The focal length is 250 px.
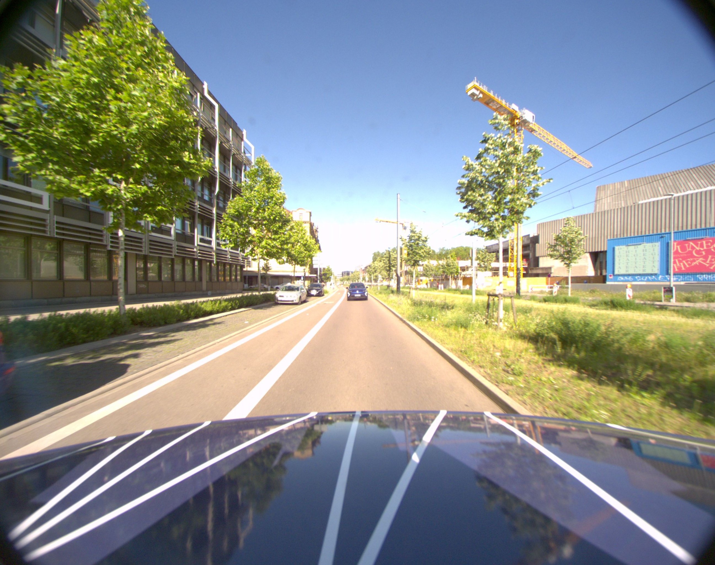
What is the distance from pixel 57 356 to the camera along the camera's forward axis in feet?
18.4

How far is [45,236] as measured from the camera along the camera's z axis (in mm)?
11856

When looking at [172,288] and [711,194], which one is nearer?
[172,288]

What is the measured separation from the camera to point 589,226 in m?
57.1

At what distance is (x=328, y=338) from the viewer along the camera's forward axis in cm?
765

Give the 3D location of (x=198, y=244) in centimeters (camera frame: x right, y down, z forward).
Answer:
(-1420, -364, 2222)

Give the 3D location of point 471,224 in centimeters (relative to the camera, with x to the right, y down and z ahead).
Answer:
(321, -173, 716)

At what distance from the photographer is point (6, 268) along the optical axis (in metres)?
11.5

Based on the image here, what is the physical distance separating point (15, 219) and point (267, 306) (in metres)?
11.3

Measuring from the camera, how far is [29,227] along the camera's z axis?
464 inches

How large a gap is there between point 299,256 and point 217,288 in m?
9.49

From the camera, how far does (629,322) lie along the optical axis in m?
9.39

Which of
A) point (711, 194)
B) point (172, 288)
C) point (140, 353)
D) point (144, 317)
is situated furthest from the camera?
point (711, 194)

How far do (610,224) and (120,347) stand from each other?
77.9 meters

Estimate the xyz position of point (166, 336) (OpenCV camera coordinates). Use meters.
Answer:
(-5.91, 1.57, 7.70)

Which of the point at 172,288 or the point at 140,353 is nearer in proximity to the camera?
the point at 140,353

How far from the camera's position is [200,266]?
79.4 ft

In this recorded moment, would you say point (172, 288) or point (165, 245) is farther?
point (172, 288)

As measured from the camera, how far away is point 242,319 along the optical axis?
447 inches

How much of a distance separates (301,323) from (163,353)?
4998 millimetres

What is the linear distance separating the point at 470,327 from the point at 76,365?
9.53 metres

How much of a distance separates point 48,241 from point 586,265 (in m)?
81.6

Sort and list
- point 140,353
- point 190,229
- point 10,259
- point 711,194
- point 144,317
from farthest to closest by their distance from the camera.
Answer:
point 711,194
point 190,229
point 10,259
point 144,317
point 140,353
